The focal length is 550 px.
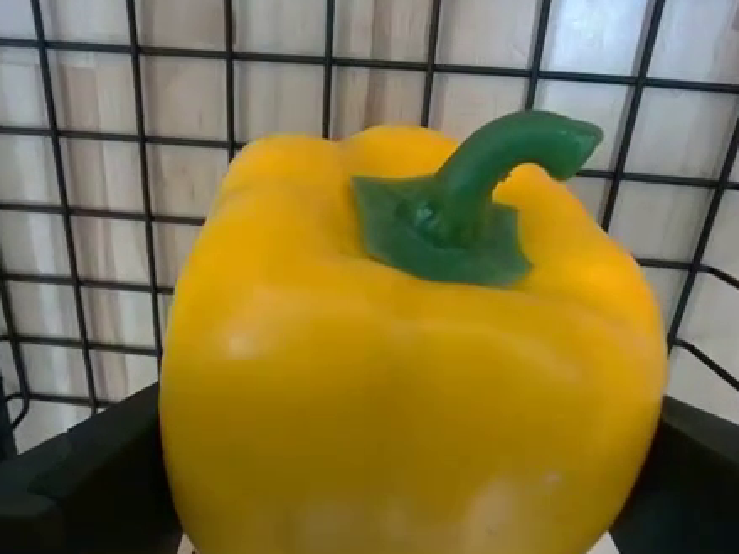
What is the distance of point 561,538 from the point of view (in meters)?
0.076

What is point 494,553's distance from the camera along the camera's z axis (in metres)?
0.076

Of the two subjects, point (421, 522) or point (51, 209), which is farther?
point (51, 209)

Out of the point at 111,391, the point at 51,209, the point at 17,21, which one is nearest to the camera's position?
the point at 17,21

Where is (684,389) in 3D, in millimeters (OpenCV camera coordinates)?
(105, 38, 186)

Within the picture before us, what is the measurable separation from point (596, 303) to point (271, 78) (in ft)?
0.395

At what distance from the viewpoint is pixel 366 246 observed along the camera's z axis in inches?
2.88

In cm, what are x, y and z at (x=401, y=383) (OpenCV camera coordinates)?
(0.4, 1.2, 6.4)

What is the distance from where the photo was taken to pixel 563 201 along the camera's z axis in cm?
8.9

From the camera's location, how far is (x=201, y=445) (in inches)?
2.70

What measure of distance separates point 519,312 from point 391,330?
0.017 meters

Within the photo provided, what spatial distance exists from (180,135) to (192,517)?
0.408 ft

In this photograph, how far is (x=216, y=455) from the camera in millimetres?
68

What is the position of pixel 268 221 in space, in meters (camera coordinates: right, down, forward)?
(-0.013, -0.007, 0.071)

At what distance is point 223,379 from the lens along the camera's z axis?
6.4 centimetres

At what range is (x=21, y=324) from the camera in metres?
0.195

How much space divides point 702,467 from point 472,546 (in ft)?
0.105

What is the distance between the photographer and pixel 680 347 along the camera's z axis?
181 millimetres

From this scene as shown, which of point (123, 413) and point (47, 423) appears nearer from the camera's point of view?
point (123, 413)

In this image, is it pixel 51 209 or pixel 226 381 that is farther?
pixel 51 209

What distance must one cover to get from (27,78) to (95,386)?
0.364 ft

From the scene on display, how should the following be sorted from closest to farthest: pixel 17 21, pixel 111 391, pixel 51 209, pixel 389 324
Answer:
pixel 389 324
pixel 17 21
pixel 51 209
pixel 111 391

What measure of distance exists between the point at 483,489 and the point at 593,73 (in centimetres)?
12.6
